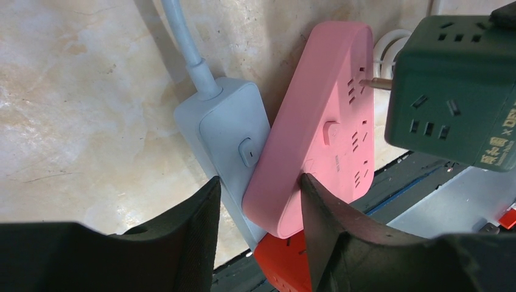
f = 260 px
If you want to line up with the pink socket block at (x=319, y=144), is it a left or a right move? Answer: Right
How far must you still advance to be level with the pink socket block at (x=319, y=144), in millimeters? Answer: 18 mm
